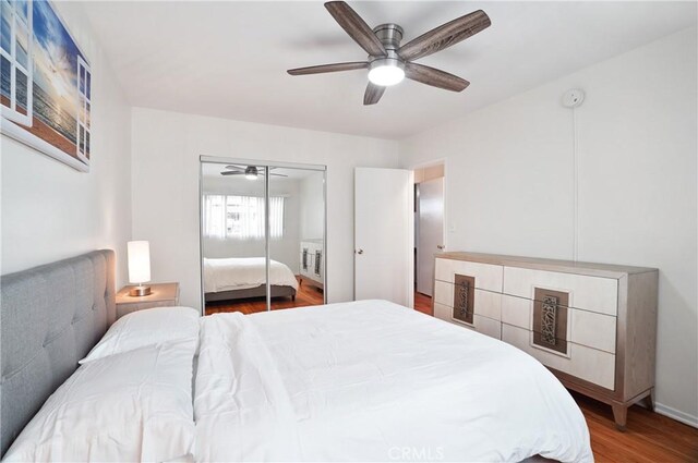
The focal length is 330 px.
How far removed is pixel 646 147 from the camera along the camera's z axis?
7.41 ft

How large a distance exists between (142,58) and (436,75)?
2123 mm

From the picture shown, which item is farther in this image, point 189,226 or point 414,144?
point 414,144

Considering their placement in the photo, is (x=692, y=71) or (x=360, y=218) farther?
(x=360, y=218)

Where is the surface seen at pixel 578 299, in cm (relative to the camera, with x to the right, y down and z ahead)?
(154, 45, 220)

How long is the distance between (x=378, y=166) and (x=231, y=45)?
2.81 metres

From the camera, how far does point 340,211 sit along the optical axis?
4.43 meters

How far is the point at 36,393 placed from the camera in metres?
1.02

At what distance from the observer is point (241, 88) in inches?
115

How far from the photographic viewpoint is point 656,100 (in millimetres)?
2217

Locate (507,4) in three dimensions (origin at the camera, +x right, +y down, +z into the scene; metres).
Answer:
(0.88, -1.26, 1.81)

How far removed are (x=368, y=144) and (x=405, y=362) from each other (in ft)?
11.8

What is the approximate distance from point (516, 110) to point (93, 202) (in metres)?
3.47

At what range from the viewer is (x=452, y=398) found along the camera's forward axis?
4.25ft

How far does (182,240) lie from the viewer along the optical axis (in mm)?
3623

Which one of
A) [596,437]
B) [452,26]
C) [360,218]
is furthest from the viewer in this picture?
[360,218]

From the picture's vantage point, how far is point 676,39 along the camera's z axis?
6.93 feet

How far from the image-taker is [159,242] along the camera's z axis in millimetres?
3523

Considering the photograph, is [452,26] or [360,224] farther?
[360,224]

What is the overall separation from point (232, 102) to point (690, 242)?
3.79 m

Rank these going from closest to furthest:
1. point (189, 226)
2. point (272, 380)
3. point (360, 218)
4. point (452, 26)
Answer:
point (272, 380) → point (452, 26) → point (189, 226) → point (360, 218)

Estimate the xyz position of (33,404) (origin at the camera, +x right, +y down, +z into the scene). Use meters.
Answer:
(-0.97, 0.53, 1.00)

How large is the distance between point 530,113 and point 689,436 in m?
2.55
